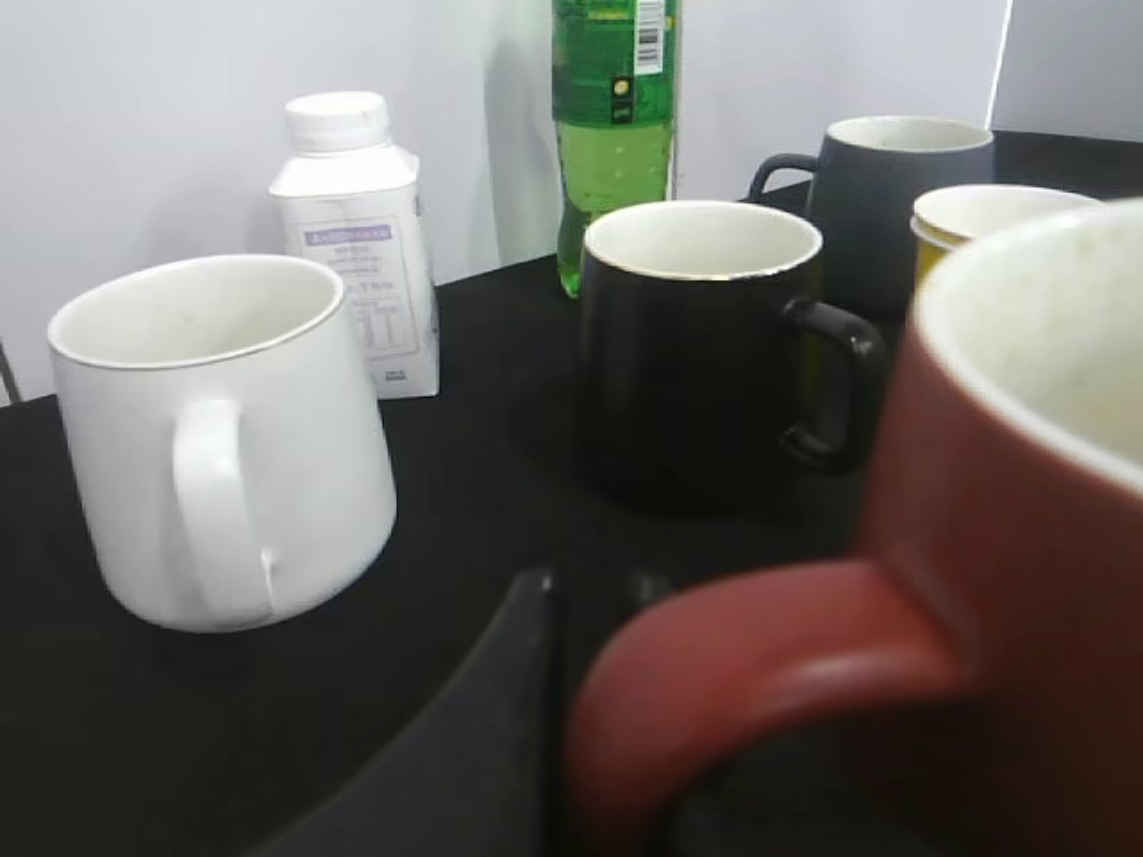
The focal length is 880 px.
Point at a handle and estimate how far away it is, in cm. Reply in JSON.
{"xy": [233, 570], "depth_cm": 20.7}
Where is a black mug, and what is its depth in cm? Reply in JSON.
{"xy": [700, 311], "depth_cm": 27.1}
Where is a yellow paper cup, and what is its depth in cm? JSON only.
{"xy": [970, 206], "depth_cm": 35.0}
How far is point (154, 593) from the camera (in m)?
0.247
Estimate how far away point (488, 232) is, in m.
0.507
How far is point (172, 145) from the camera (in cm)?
39.1
